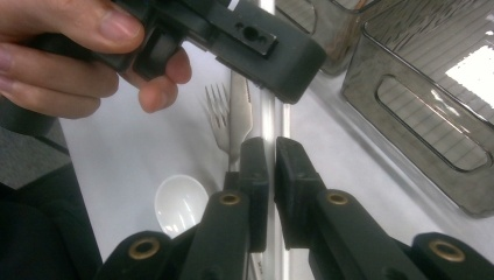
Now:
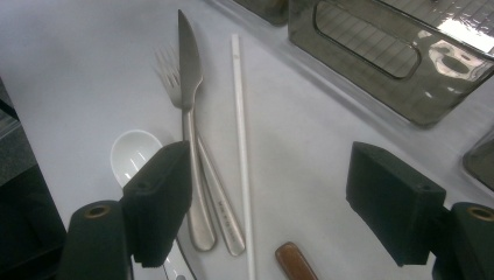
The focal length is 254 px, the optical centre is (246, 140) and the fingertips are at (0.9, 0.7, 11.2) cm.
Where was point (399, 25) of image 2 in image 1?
[470, 122]
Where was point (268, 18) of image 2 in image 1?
[322, 66]
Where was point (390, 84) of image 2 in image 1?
[443, 165]
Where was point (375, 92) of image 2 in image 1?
[425, 168]
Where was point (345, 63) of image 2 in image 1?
[397, 131]
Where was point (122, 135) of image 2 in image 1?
[168, 180]
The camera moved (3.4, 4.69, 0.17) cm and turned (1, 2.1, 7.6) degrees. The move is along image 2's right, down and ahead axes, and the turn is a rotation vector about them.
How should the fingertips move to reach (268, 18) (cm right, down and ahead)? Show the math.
Same point in image 1: (322, 66)
Lens distortion: small
Without the rotation = (322, 66) rotated by (-1, -2.1, -7.6) degrees = (302, 63)
Shift in y = 63 - 18 = 45 px
Pixels from centre = 63 - 140 = -77 px
Depth = (focal length × move down - pixels from centre × move ahead) / shift = (254 × 4.69 - (-77) × 0.17) / 45 = (1191.26 - (-13.09)) / 45 = 1204.35 / 45 = 26.8 cm
Right of the camera = (x - centre x) × depth / focal length = (268 - 246) × 26.8 / 254 = 2.3 cm
Down from the camera = (y - centre y) × depth / focal length = (18 - 140) × 26.8 / 254 = -12.9 cm
Offset = (right, down, depth) - fingertips = (2.3, -12.9, 26.8) - (0.9, 0.7, 11.2) = (1.4, -13.6, 15.6) cm
Would closing now pinch that exact spot? no
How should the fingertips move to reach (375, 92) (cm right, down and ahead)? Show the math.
Same point in image 1: (425, 168)
Lens distortion: small
Without the rotation = (425, 168) rotated by (-1, -2.1, -7.6) degrees = (414, 149)
Shift in y = 149 - 92 = 57 px
Pixels from centre = 149 - 140 = 9 px
Depth = (focal length × move down - pixels from centre × move ahead) / shift = (254 × 4.69 - 9 × 0.17) / 57 = (1191.26 - 1.53) / 57 = 1189.73 / 57 = 20.9 cm
Right of the camera = (x - centre x) × depth / focal length = (375 - 246) × 20.9 / 254 = 10.6 cm
Down from the camera = (y - centre y) × depth / focal length = (92 - 140) × 20.9 / 254 = -3.9 cm
Offset = (right, down, depth) - fingertips = (10.6, -3.9, 20.9) - (0.9, 0.7, 11.2) = (9.7, -4.6, 9.7) cm
Would closing now pinch that exact spot? no
